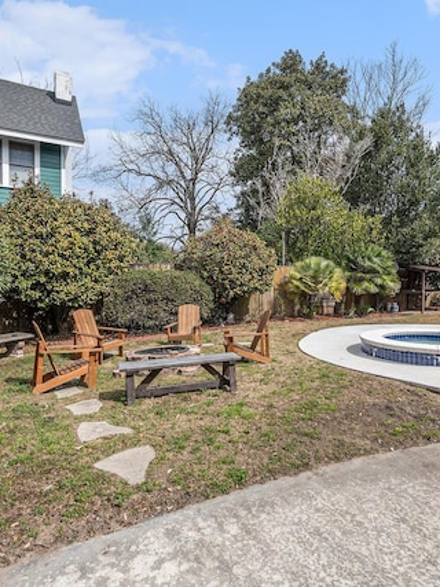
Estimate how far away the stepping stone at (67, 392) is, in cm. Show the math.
Opposite edges: (55, 396), (85, 388)
Actual span ~ 39.6 cm
Span in the image = sqrt((85 - 55)**2 + (396 - 388)**2) = 31 px
Focal length ~ 410 px
Distance = focal length * actual span / span in the image = 410 * 39.6 / 31 = 523.7 cm
